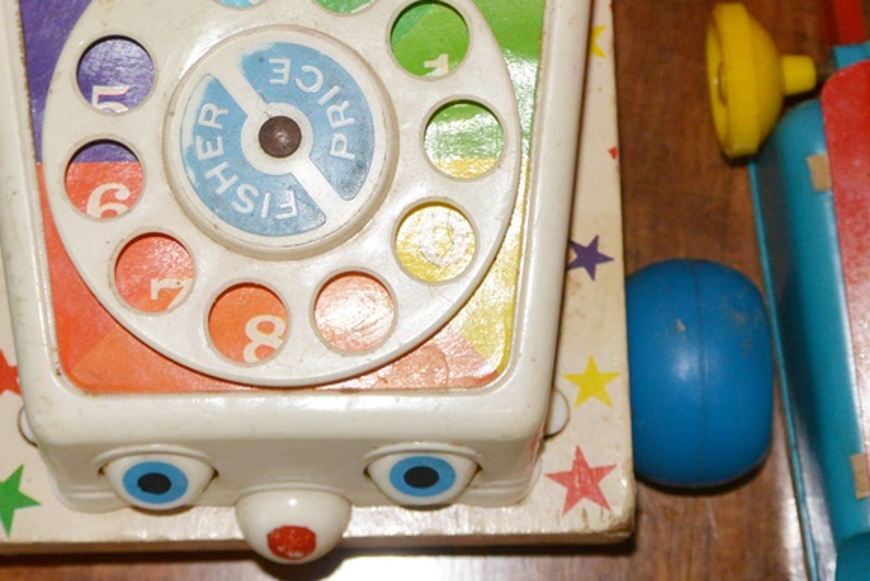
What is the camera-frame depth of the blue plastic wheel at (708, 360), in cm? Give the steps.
Opposite edges: (692, 259), (704, 490)
Actual span across the view ≈ 3.9 cm
Apparent span = √((704 − 692)² + (490 − 259)²) = 231 px
Focal length ≈ 2260 px
Depth = focal length × actual span ÷ apparent span = 2260 × 3.9 ÷ 231 = 38.2 cm
